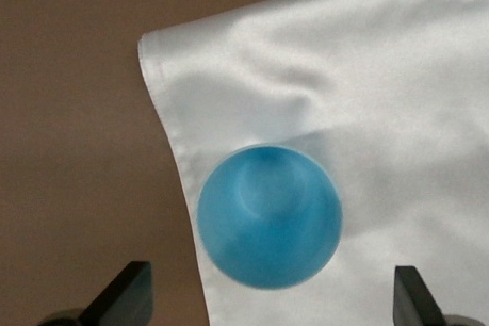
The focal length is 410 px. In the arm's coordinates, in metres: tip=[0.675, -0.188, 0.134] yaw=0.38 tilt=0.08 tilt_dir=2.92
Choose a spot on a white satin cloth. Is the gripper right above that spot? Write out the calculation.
White satin cloth: at (460, 92)
Going straight down, the gripper lands at: (298, 208)
Gap right in the image ≈ 0.113 m
Gap up in the image ≈ 0.080 m
Image right, in the arm's axes = (cos(yaw), sin(yaw)) = (cos(0.38), sin(0.38)) = (0.929, 0.371)
Image up, in the arm's axes = (-sin(yaw), cos(yaw)) = (-0.371, 0.929)
Move = gap right × image right + gap up × image up = 0.113 × (0.929, 0.371) + 0.080 × (-0.371, 0.929) = (0.075, 0.116) m
Target = tip + move = (0.675, -0.188) + (0.075, 0.116) = (0.750, -0.072) m
Length of the move = √(0.075² + 0.116²) = 0.138 m
Lined up (within 0.02 m)? 0.138 ≥ 0.02, so no
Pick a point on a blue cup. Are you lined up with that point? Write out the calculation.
Blue cup: at (269, 213)
Going straight down, the gripper lands at: (298, 208)
Gap right in the image ≈ -0.021 m
Gap up in the image ≈ -0.004 m
Image right, in the arm's axes = (cos(yaw), sin(yaw)) = (cos(0.38), sin(0.38)) = (0.929, 0.371)
Image up, in the arm's axes = (-sin(yaw), cos(yaw)) = (-0.371, 0.929)
Move = gap right × image right + gap up × image up = -0.021 × (0.929, 0.371) + (-0.004) × (-0.371, 0.929) = (-0.018, -0.012) m
Target = tip + move = (0.675, -0.188) + (-0.018, -0.012) = (0.657, -0.200) m
Length of the move = √((-0.018)² + (-0.012)²) = 0.022 m
Lined up (within 0.02 m)? 0.022 ≥ 0.02, so no
